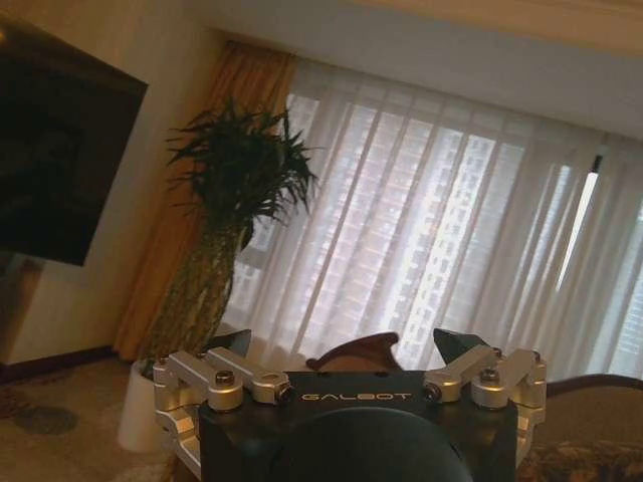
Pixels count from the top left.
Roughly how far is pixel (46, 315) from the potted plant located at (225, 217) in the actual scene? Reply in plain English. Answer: roughly 3.8 ft
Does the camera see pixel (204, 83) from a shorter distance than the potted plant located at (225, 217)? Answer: no
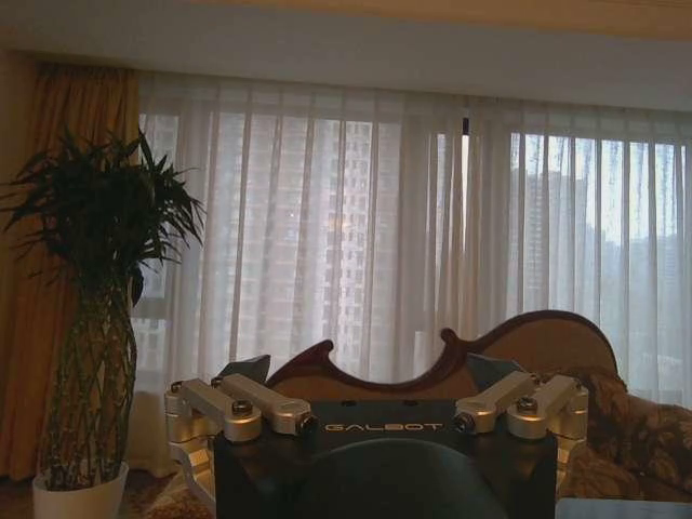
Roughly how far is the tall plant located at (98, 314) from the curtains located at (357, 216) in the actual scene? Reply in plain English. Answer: roughly 4.8 ft
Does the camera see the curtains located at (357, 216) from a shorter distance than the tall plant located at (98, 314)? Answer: no
